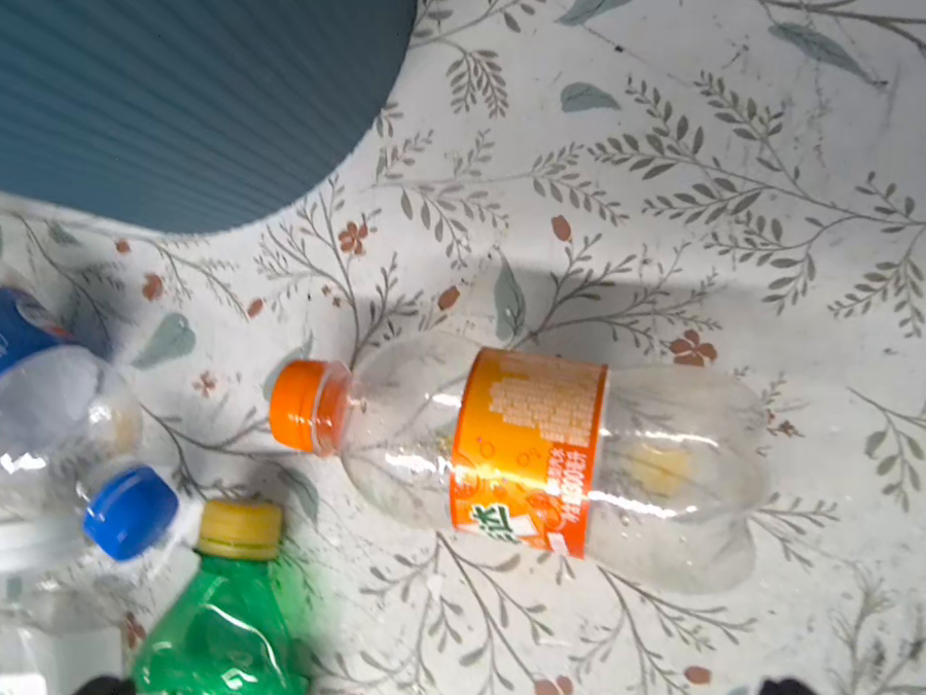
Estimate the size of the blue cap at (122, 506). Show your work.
Actual span: about 2.7 cm
Opposite edges: (103, 487), (157, 540)
Span in pixels = sqrt((157 - 103)^2 + (540 - 487)^2) = 76 px
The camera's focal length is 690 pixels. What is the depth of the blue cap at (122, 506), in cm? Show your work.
Depth = focal length * actual span / span in pixels = 690 * 2.7 / 76 = 24.5 cm
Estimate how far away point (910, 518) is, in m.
0.22
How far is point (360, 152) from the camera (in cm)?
28.9
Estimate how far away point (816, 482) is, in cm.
23.2
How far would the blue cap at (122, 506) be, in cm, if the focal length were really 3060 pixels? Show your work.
Depth = focal length * actual span / span in pixels = 3060 * 2.7 / 76 = 108.7 cm
